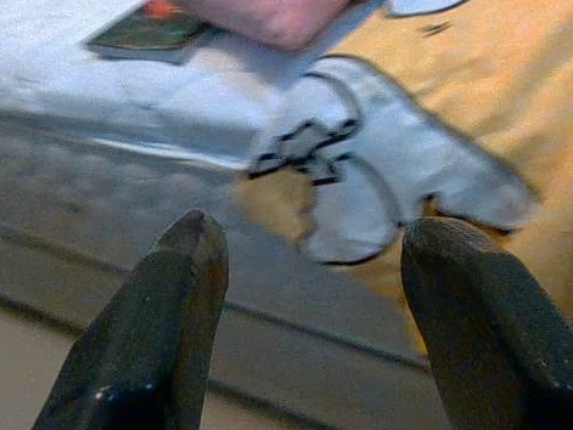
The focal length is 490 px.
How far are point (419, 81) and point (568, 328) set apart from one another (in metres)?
0.367

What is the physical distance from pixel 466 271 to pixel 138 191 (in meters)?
0.521

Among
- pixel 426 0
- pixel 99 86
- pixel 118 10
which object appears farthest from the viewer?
pixel 118 10

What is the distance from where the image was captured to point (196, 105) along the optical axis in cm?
49.4

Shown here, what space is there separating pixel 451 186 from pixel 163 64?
1.092ft

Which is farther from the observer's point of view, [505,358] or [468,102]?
[468,102]

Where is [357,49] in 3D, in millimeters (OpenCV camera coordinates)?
(63, -150, 441)

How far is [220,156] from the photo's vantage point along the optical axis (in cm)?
48.9

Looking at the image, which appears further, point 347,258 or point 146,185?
point 146,185

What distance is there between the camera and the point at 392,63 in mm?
420

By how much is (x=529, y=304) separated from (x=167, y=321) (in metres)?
0.048

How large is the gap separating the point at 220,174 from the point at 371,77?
174 millimetres

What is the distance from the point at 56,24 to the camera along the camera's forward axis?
65.9cm

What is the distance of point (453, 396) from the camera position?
81 mm

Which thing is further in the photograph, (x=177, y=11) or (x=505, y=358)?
(x=177, y=11)

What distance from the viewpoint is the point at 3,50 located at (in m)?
0.635

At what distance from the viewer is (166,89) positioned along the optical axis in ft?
1.683

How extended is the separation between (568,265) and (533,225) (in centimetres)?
3.5

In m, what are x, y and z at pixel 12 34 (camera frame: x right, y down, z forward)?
(-0.378, -0.249, 0.657)

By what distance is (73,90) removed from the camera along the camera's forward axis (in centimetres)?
55.7

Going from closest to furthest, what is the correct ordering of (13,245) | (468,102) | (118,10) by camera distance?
1. (468,102)
2. (118,10)
3. (13,245)

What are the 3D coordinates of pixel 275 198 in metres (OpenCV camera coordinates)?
(-0.011, -0.015, 0.454)

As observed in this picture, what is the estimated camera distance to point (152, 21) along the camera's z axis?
604 mm
